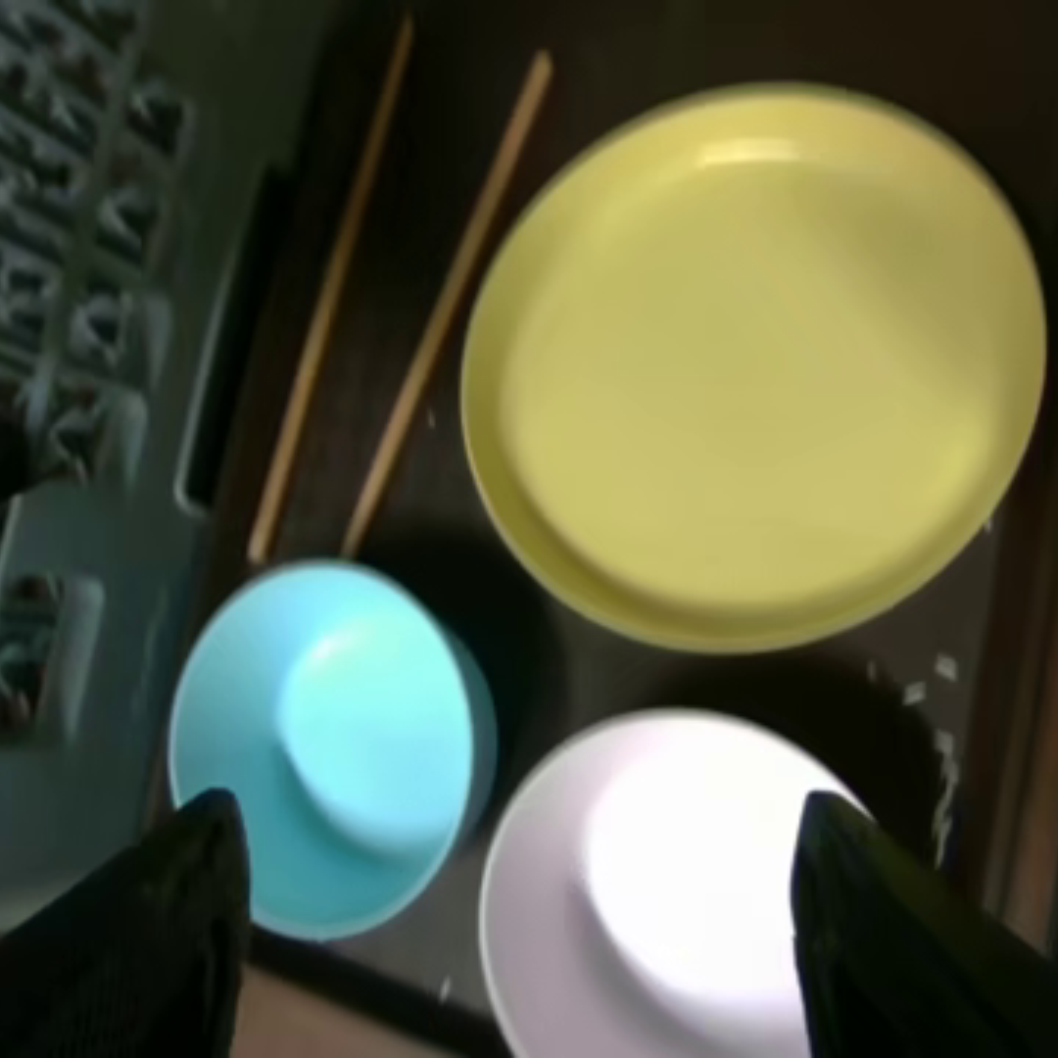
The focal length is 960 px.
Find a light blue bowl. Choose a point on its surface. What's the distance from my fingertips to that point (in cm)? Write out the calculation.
Where the fingertips would meet: at (507, 874), depth ≈ 9.5 cm
Light blue bowl: at (330, 718), depth ≈ 36.6 cm
Forward = object depth − fingertip depth = 36.6 − 9.5 = 27.1 cm
Right of the fingertips ≈ -6.8 cm
Down from the fingertips ≈ 4.0 cm
Straight-line distance = √(forward² + right² + down²) = √(27.1² + (-6.8)² + 4.0²) = 28.2 cm
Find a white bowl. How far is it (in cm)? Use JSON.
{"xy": [639, 877], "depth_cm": 30.6}
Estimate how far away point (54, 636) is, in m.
0.345
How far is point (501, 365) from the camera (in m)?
0.352
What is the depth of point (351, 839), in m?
0.354
